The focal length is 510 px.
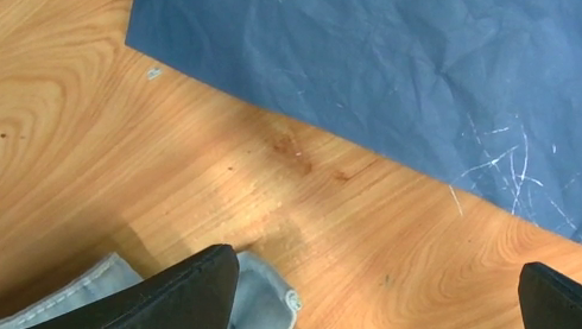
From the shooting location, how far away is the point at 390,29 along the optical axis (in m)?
0.25

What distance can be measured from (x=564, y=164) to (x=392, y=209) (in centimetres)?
10.1

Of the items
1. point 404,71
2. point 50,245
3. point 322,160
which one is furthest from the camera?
point 50,245

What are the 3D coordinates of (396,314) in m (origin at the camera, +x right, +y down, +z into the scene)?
(0.064, 0.091, 0.303)

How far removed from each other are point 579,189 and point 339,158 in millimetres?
140

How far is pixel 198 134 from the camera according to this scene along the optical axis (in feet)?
0.94

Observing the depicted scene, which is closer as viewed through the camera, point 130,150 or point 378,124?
point 378,124

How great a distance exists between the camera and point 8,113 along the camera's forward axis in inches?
11.52

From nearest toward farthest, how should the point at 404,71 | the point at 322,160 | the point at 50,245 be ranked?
the point at 404,71, the point at 322,160, the point at 50,245

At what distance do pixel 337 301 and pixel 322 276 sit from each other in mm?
19

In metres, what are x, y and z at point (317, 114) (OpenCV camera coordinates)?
(0.015, -0.025, 0.268)

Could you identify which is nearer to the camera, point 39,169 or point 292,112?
point 292,112

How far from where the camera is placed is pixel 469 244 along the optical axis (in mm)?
289

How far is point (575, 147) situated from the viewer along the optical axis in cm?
26.7

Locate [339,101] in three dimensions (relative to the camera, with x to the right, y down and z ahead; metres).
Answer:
(0.025, -0.032, 0.265)

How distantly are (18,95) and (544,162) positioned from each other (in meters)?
0.28

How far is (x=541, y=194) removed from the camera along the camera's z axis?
27.5 centimetres

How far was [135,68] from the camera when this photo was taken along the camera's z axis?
11.10 inches

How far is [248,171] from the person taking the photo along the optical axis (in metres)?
0.29

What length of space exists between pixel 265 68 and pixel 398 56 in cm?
6.6

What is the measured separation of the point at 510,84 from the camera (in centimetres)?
25.9
